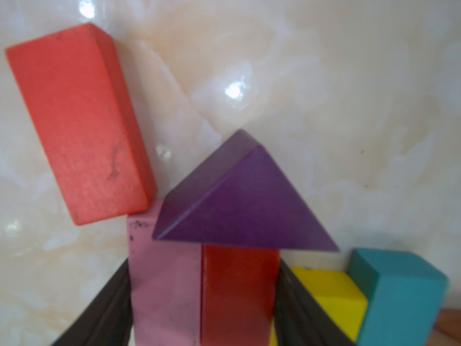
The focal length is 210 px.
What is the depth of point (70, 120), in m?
0.064
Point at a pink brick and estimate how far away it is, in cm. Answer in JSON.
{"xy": [164, 264], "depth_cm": 7.1}
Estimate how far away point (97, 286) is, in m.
0.100
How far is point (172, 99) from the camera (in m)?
0.082
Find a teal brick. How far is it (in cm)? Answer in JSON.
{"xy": [404, 286], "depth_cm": 8.3}
